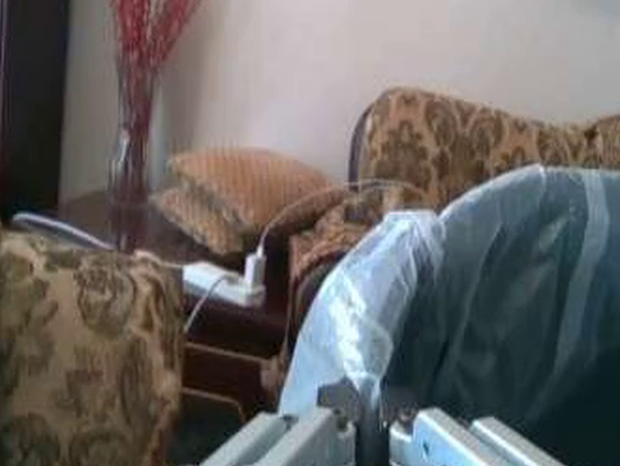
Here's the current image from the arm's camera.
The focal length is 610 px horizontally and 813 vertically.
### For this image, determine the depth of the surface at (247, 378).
Maybe 1.47 m.

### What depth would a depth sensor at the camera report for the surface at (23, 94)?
It's about 2.03 m away.

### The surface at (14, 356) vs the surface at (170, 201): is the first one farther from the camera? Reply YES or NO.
NO.

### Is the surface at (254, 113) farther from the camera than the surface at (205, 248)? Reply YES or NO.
YES.

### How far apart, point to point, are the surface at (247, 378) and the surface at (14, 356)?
The distance is about 0.67 m.

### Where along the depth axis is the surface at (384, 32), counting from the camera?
It's about 2.14 m away.

